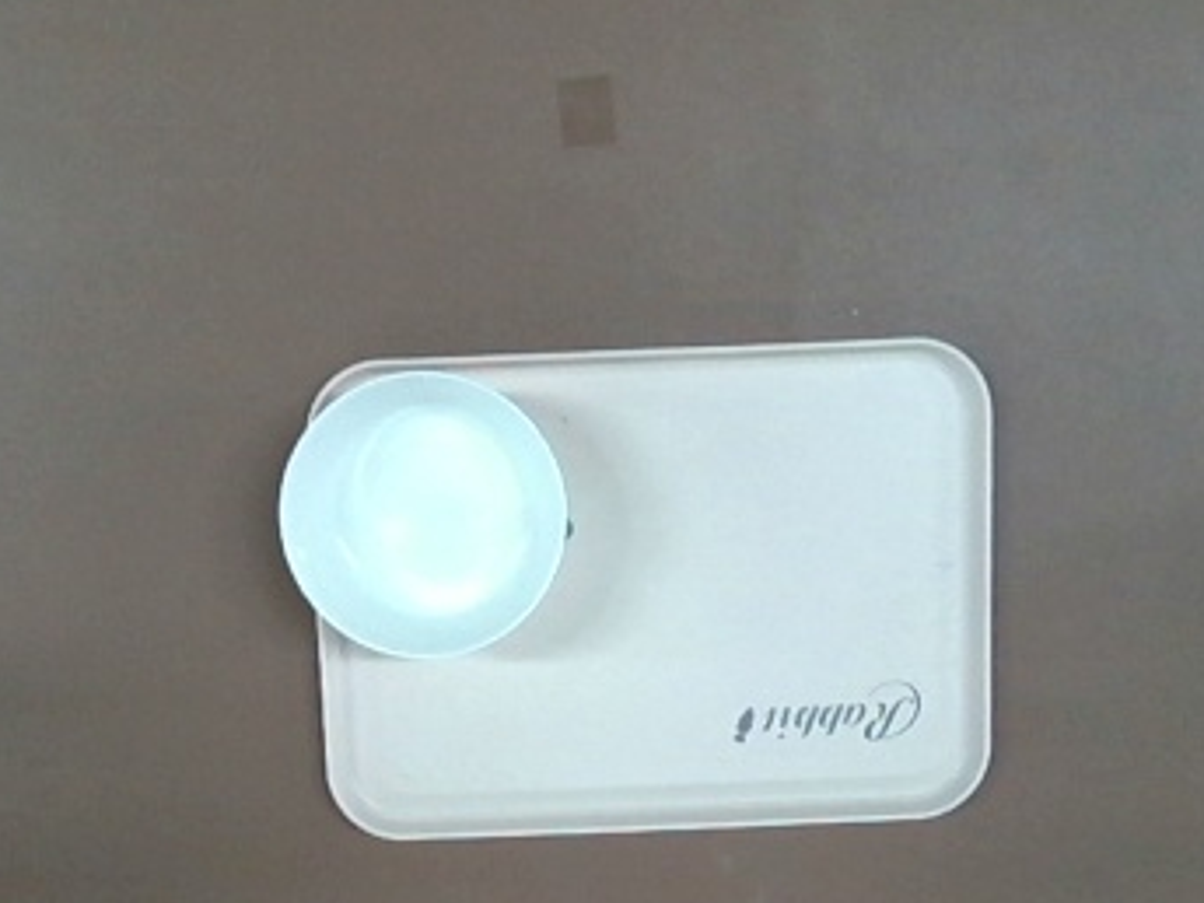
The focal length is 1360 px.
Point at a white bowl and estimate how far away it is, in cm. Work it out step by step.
Position in the image: (428, 516)
Endpoints: (281, 514), (565, 514)
Size in the image = 565 - 281 = 284 px
True size: about 11.9 cm
Distance = focal length * true size / size in the image = 1360 * 11.9 / 284 = 57.0 cm
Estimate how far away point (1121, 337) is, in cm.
60.7
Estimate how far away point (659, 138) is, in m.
0.596
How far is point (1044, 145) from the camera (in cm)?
59.6
